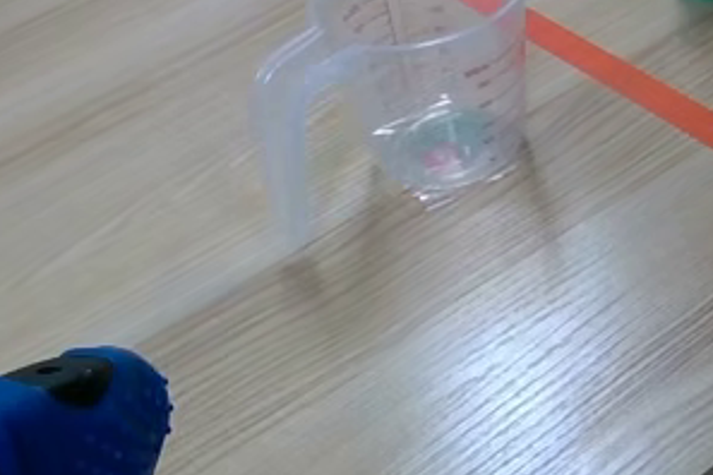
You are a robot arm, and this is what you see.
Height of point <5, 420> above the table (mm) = 224
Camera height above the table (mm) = 284
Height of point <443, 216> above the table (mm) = 0
